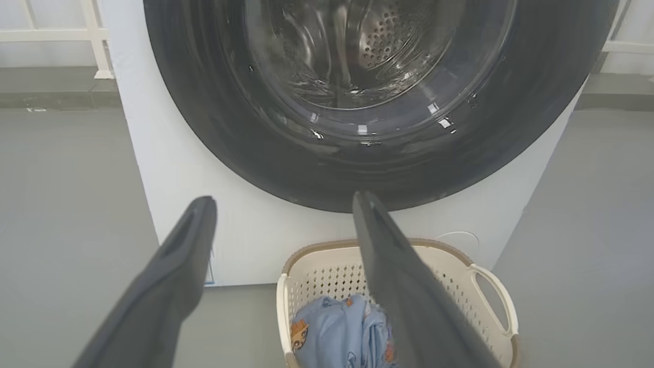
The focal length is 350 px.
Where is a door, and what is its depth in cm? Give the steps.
Position in the image: (179, 68)
Edges: (153, 50), (601, 50)
Size in pixels = 601 − 153 = 448 px
Actual size ≈ 48.9 cm
Depth = focal length × actual size / size in pixels = 350 × 48.9 / 448 = 38.2 cm
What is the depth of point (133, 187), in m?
0.880
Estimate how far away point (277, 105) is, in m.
0.442
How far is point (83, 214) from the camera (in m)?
0.795
